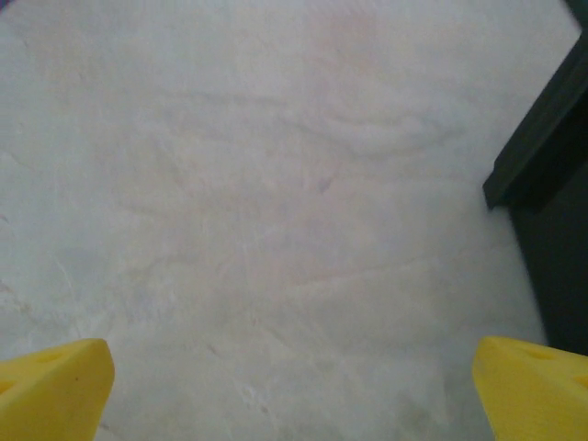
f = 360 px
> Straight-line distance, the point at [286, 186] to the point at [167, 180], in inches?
about 2.3 in
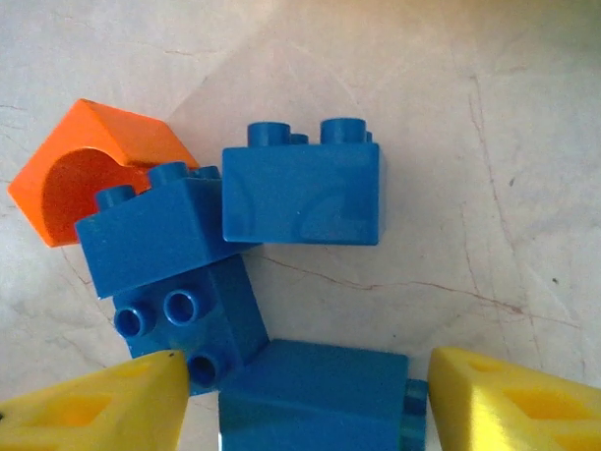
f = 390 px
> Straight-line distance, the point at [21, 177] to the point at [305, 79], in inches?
about 3.0 in
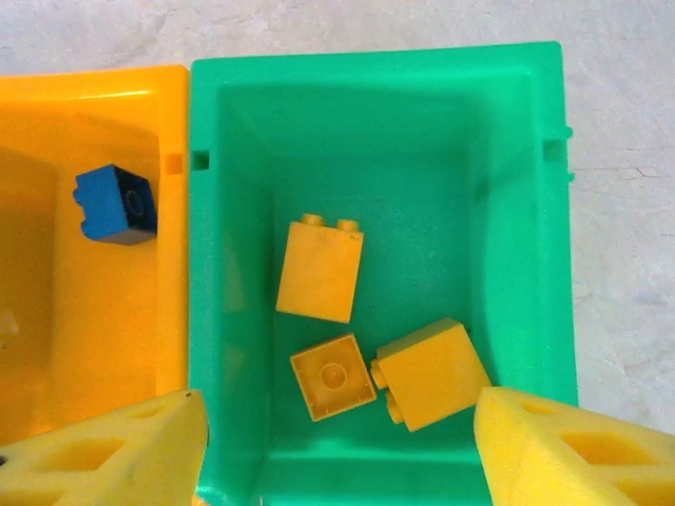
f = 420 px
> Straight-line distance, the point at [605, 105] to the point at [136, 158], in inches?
about 9.2 in
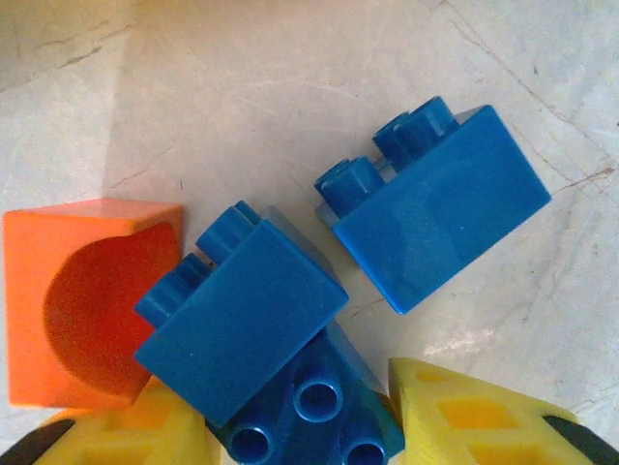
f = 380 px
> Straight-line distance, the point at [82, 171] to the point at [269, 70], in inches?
about 1.9 in
